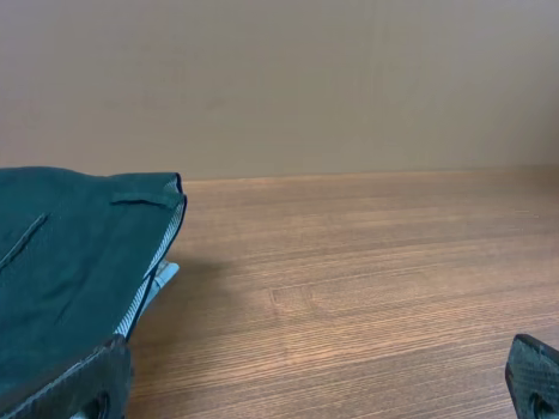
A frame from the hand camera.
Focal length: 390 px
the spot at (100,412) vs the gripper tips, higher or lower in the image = lower
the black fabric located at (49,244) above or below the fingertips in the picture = above
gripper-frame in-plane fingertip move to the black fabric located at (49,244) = left 18.6 centimeters, down 6.1 centimeters
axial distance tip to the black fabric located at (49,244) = 15.6 centimeters
